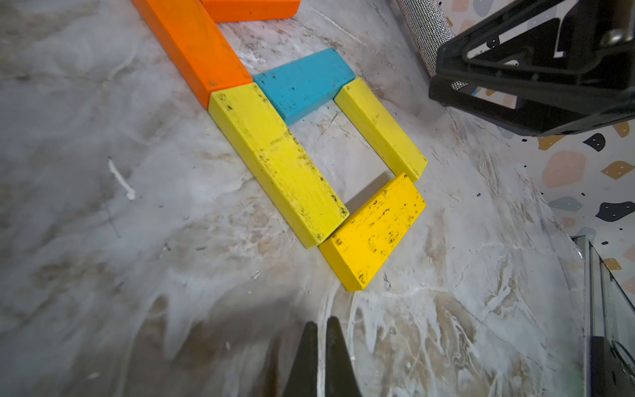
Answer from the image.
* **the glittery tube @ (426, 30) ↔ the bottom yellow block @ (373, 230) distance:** 0.294 m.
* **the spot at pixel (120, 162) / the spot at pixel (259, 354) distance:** 0.095 m.
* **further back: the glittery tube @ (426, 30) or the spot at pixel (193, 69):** The glittery tube @ (426, 30).
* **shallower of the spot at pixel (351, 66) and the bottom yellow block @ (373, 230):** The bottom yellow block @ (373, 230).
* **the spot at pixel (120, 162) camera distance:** 0.093 m.
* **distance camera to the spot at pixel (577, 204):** 0.400 m.
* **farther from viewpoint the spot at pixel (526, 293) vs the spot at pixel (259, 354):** The spot at pixel (526, 293).
